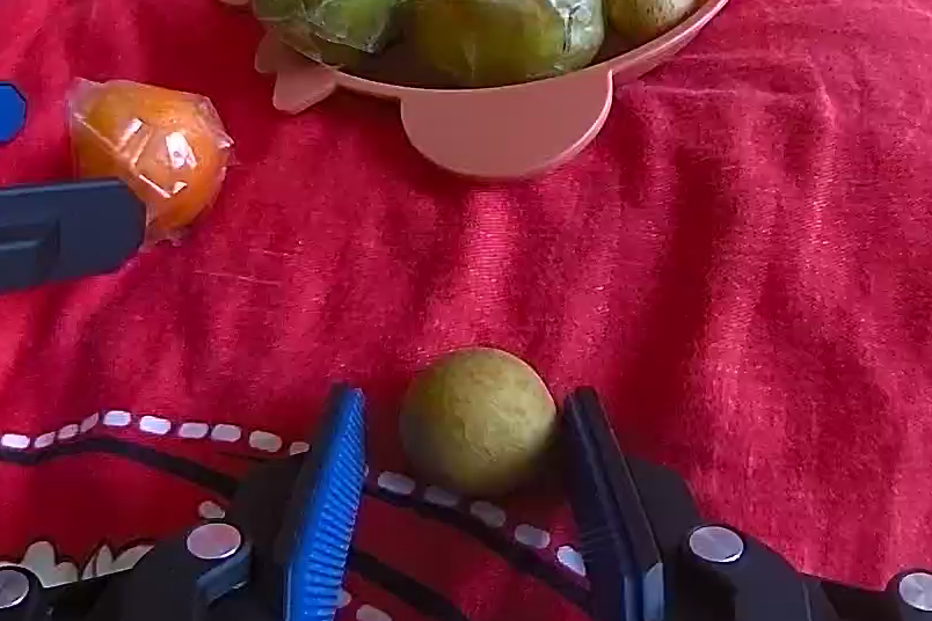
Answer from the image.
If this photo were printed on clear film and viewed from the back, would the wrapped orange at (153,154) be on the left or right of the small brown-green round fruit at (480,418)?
right
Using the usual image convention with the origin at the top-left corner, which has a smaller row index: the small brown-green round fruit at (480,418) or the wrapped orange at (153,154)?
the wrapped orange
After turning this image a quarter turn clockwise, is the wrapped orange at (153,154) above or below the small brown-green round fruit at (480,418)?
above
